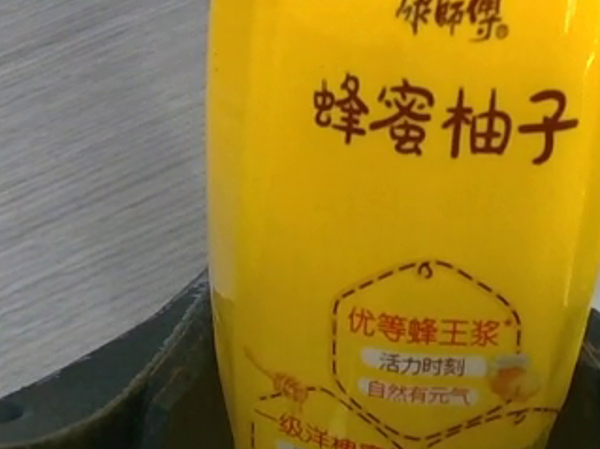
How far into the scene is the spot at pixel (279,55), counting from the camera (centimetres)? 7.6
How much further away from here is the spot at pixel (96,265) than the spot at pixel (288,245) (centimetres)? 20.6
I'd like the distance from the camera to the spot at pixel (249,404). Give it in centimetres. 9.7
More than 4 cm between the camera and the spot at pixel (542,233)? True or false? true
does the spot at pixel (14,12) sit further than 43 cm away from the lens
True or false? false
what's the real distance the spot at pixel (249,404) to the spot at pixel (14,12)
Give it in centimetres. 25.0
